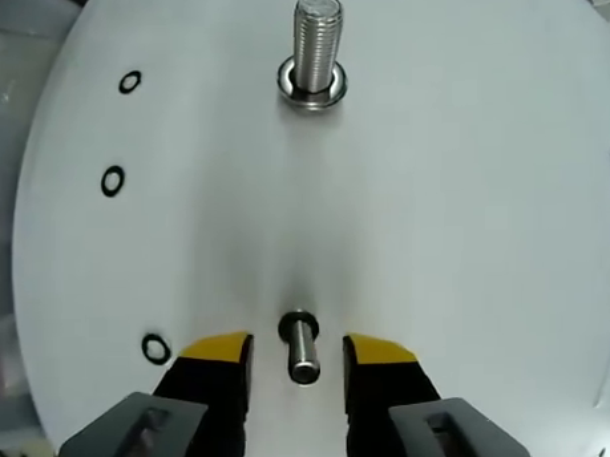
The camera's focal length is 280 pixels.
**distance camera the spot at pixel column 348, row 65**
Around 0.147m.

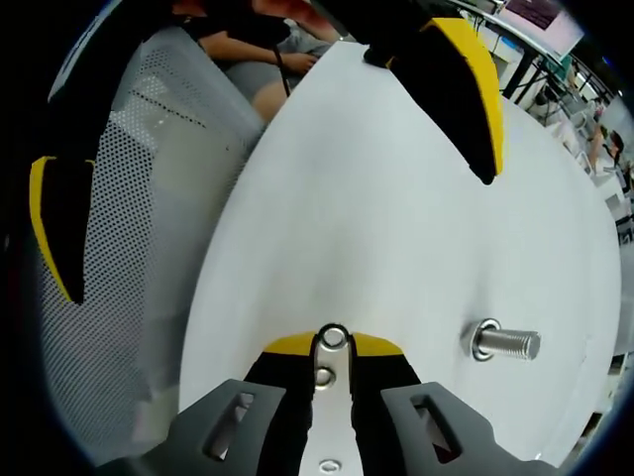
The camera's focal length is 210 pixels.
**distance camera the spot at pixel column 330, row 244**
Around 0.151m.

